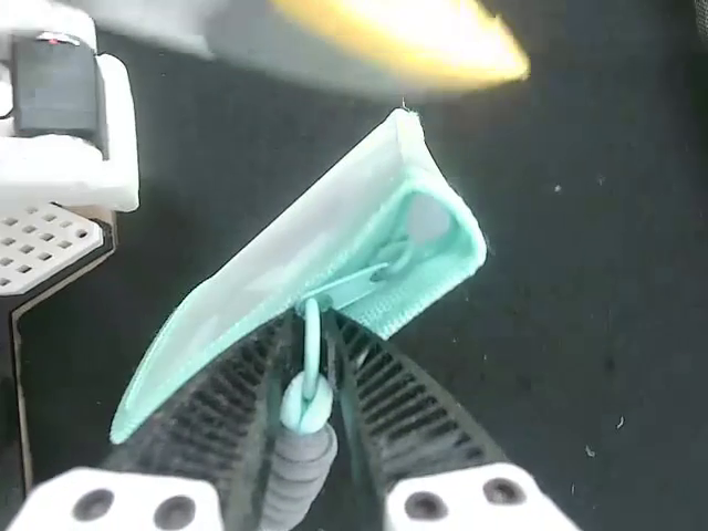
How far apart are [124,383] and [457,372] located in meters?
0.193

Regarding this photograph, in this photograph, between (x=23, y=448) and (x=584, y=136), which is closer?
(x=23, y=448)

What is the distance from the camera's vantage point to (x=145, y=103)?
27.3 centimetres

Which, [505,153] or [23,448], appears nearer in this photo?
[23,448]

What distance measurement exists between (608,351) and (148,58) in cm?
34.8

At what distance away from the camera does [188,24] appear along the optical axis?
28.1 centimetres

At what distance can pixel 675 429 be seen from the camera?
0.367m

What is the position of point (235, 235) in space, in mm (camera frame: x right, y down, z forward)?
(-71, -18, 283)

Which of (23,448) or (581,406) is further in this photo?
(581,406)

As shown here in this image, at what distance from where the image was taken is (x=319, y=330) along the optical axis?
12.9 cm

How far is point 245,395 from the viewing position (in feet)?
0.331

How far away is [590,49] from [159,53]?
0.294 m

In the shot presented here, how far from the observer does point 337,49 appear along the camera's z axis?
306 millimetres

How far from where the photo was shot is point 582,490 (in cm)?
34.1

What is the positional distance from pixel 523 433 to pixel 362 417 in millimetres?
269

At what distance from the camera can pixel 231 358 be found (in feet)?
0.364

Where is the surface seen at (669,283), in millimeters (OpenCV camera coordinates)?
(230, 13, 373)
